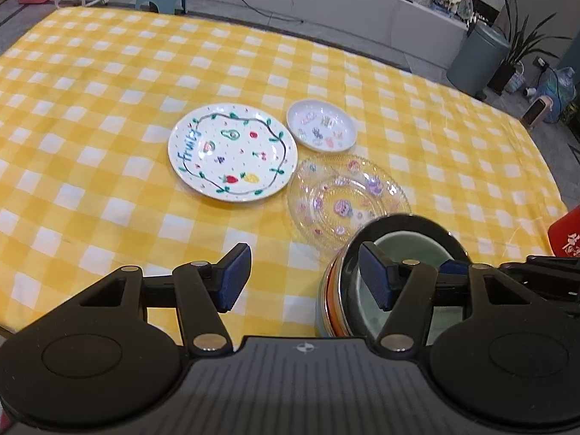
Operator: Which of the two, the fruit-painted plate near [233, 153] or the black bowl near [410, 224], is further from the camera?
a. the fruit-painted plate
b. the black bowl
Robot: a.
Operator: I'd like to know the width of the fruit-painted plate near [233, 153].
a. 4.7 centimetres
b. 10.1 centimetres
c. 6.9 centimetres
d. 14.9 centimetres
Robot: d.
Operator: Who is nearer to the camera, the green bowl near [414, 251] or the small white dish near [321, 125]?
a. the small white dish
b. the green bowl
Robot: b.
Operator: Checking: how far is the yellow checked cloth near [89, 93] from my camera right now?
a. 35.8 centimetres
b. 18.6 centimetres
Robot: a.
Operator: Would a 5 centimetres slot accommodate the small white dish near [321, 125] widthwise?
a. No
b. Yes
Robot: a.
